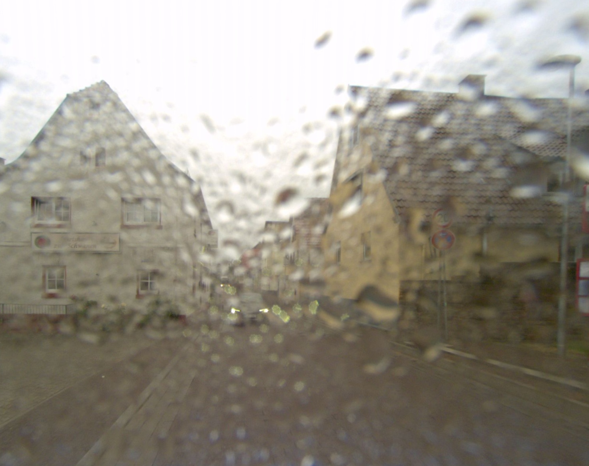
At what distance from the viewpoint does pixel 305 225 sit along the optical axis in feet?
105

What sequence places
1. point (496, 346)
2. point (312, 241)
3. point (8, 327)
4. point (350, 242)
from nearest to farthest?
point (496, 346) → point (8, 327) → point (350, 242) → point (312, 241)

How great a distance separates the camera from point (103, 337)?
11.5m

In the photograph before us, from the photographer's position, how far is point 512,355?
30.7ft

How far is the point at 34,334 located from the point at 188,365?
27.8ft

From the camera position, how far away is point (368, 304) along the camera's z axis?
587 inches

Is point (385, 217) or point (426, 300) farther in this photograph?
point (385, 217)

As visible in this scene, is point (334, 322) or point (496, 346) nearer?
point (496, 346)

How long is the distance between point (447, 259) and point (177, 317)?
32.7ft

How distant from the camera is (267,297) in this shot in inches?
2017

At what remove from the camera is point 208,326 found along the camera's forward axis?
14.8m

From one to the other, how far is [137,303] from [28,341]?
4004 millimetres

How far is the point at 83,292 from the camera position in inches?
514

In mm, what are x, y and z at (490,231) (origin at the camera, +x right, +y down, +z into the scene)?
(6414, 69, 13422)

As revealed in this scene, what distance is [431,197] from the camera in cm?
1374

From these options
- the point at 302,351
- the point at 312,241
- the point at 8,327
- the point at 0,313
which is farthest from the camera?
the point at 312,241

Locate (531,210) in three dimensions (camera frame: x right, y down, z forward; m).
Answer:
(7.95, -0.61, 14.10)

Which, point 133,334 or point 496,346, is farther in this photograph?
point 133,334

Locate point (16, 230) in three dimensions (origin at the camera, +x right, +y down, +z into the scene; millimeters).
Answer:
(-11093, -187, 12979)

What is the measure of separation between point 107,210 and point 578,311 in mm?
14327

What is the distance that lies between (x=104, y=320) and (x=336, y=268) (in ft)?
37.1

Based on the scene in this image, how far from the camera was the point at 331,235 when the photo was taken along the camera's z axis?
65.3 ft

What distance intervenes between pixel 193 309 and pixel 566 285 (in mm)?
12789
